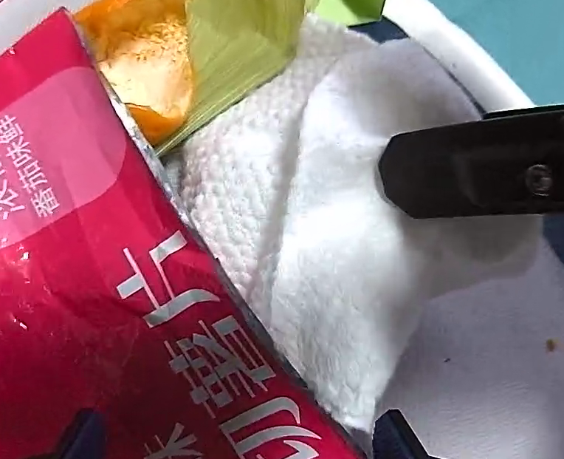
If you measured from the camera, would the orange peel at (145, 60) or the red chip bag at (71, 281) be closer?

the red chip bag

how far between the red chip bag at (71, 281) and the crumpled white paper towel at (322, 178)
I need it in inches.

about 2.5 inches

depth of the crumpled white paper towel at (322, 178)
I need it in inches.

about 3.8 inches

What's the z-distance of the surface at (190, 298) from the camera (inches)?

about 4.0 inches

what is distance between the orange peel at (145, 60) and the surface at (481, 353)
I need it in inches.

about 5.8 inches

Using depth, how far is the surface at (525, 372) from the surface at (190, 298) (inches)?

about 4.5 inches

